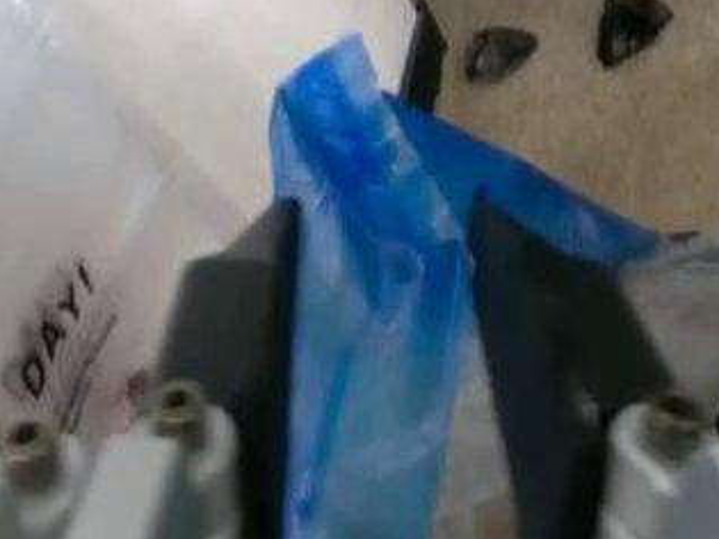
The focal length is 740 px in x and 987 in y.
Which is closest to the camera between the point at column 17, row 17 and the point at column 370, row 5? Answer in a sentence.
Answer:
The nearer one is the point at column 17, row 17.
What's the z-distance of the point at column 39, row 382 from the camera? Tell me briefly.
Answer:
Maybe 0.335 metres.
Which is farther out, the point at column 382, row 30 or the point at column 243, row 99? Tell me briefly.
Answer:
Looks like the point at column 382, row 30.
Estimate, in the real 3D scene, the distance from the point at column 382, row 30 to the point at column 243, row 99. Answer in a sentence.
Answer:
That's roughly 0.208 metres.
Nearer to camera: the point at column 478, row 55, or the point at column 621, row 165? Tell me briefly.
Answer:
Going with the point at column 621, row 165.
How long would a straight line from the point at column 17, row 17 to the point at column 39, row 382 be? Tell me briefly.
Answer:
About 0.123 metres.
